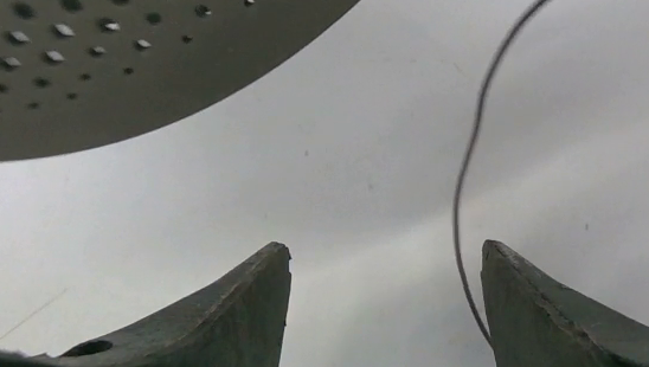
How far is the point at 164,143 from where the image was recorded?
0.304 metres

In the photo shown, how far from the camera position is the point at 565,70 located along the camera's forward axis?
287 millimetres

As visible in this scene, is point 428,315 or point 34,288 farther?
point 34,288

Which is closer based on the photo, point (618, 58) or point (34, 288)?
point (34, 288)

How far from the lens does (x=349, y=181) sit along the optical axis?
263mm

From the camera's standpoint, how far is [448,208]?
24.2 centimetres

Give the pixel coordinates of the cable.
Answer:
(486, 85)

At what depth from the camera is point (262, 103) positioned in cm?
31.1

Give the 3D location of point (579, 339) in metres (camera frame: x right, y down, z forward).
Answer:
(0.039, 0.024, 0.074)

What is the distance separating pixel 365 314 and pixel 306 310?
26 millimetres

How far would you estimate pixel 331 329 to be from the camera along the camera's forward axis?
0.707ft

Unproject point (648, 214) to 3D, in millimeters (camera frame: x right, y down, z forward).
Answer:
(151, 14, 220)

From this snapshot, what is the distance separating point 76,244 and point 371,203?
14.9 cm

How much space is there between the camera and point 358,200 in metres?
0.255

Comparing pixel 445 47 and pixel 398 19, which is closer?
pixel 445 47

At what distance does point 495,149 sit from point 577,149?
42 mm

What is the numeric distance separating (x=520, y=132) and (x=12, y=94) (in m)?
0.238

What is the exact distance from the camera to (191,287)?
9.49 inches

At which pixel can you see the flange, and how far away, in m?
(116, 14), 0.074 m
